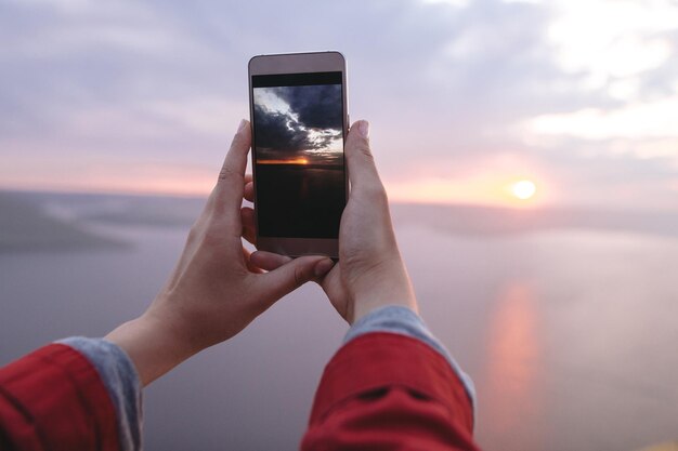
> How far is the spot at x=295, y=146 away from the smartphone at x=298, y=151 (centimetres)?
0.5
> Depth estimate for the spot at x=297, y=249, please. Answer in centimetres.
46.2
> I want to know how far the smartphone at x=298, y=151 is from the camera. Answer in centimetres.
44.8
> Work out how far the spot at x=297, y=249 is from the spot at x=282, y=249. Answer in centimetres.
1.2
